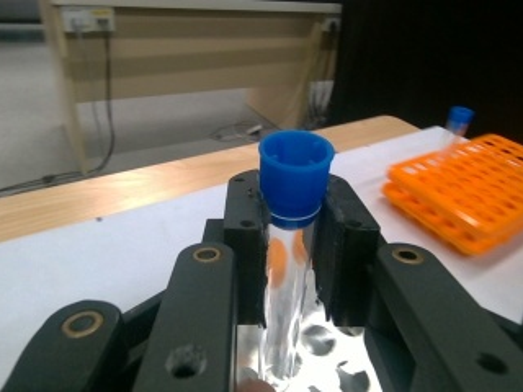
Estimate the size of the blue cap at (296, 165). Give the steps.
True span ≈ 2.6 cm
Edge pixels: (296, 131), (296, 227)
Span in pixels = 227 − 131 = 96 px
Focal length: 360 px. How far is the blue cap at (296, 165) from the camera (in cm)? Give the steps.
Depth = focal length × true span ÷ span in pixels = 360 × 2.6 ÷ 96 = 9.8 cm
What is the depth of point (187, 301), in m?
0.060
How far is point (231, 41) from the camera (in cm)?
161.2
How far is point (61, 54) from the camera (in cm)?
130.6
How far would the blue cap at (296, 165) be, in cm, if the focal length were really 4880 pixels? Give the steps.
Depth = focal length × true span ÷ span in pixels = 4880 × 2.6 ÷ 96 = 132.2 cm
